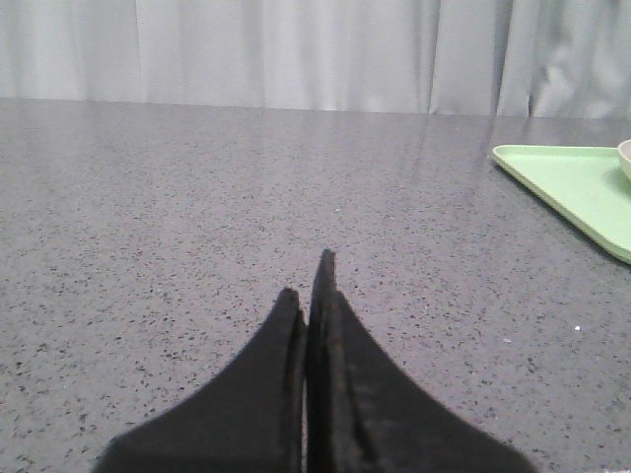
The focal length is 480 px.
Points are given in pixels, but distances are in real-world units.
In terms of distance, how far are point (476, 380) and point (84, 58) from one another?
693 mm

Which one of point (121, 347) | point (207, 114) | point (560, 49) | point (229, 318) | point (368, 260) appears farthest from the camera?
point (560, 49)

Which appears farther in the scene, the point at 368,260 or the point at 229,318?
the point at 368,260

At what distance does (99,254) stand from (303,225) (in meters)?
0.14

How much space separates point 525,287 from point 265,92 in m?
0.53

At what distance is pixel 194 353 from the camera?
0.755 ft

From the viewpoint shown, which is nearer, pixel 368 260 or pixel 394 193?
pixel 368 260

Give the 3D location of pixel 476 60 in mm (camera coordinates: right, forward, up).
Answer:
(238, 722, 228)

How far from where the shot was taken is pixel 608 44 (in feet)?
2.40

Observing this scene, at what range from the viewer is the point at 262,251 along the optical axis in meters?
0.32

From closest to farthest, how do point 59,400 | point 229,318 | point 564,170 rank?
1. point 59,400
2. point 229,318
3. point 564,170

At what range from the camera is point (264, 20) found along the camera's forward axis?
0.69 metres

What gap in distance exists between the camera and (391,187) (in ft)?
1.47

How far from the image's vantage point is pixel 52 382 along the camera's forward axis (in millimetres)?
209

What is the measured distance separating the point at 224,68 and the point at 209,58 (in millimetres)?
24

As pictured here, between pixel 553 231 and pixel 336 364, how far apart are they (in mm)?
341

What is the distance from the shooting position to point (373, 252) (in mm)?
328

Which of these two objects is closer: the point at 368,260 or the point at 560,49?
the point at 368,260

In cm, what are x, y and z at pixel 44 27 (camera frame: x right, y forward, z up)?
(-37.8, 67.9, 26.1)

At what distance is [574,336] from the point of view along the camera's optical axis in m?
0.26

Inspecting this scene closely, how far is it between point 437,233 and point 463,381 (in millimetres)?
155

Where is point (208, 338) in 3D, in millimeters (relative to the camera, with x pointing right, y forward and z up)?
(-53, 240, -61)

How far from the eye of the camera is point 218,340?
239mm
